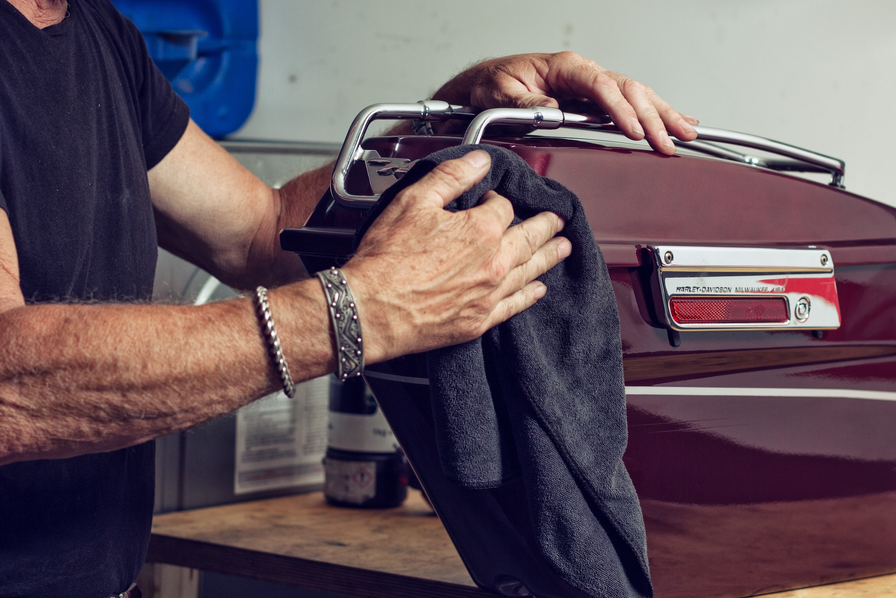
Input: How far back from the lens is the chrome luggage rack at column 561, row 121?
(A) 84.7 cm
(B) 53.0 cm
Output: A
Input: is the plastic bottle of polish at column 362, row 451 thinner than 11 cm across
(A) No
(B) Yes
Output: B
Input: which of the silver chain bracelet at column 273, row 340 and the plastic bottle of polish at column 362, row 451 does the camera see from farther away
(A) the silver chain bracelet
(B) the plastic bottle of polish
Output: B
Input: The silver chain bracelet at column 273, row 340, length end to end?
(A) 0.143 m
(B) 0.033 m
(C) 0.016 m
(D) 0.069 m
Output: D
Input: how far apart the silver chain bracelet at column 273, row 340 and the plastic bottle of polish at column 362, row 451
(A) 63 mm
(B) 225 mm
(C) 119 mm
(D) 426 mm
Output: D
